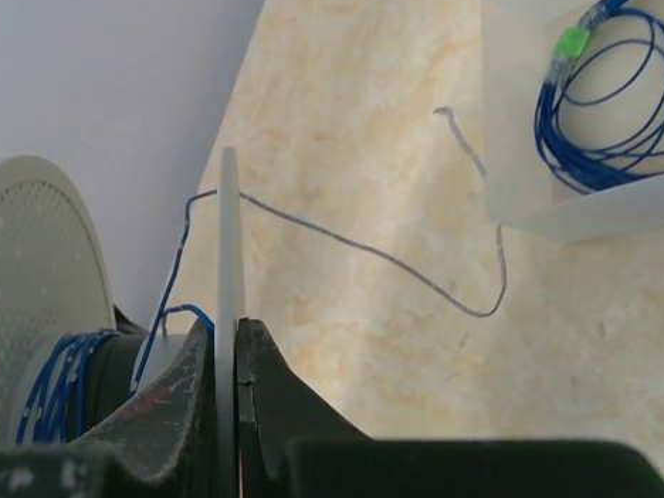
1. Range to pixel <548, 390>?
It's 35.7 cm away.
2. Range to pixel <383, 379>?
It's 46.2 cm away.
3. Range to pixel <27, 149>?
It's 73.7 cm away.
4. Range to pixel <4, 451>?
It's 3.2 cm away.
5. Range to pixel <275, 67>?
It's 70.5 cm away.
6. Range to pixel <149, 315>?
It's 90.1 cm away.
